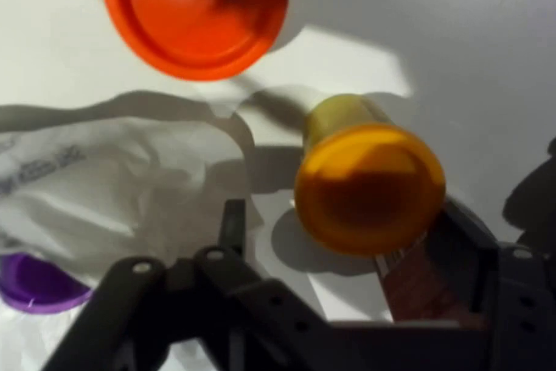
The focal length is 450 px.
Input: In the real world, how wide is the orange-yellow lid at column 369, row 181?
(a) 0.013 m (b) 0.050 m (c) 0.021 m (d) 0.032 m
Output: b
